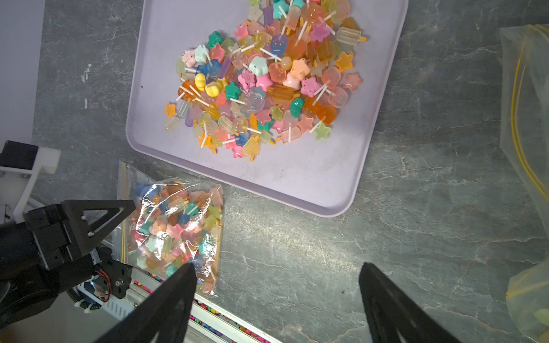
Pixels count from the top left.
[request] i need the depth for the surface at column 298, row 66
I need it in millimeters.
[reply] Looks like 235 mm.
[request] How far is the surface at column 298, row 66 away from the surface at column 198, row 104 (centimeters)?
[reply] Looks like 15.7 cm.
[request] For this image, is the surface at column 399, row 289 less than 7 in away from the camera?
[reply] yes
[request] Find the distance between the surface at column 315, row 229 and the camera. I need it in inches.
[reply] About 10.3 in.
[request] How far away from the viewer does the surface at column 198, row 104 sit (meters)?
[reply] The surface at column 198, row 104 sits about 0.292 m away.
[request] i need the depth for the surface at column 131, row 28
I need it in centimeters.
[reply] The depth is 33.5 cm.
